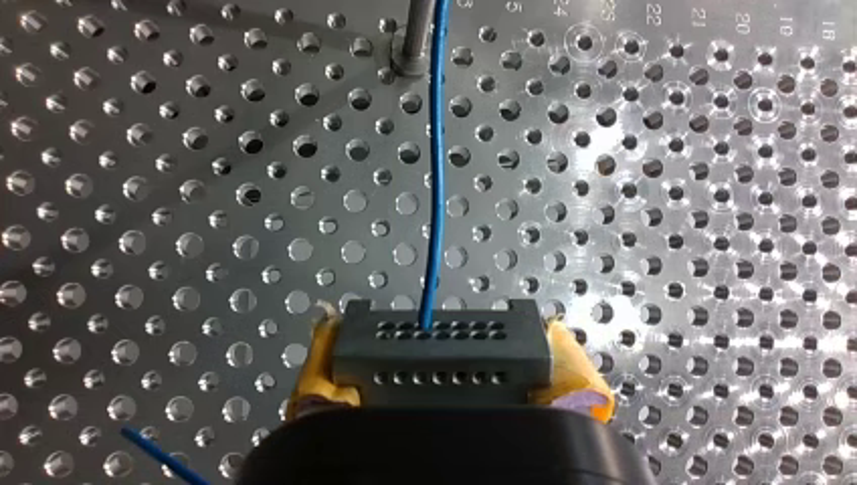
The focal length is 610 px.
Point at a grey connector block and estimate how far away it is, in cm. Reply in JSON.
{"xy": [467, 364], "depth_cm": 11.6}
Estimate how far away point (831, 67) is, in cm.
26.5
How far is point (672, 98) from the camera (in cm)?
25.5
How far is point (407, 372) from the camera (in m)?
0.117
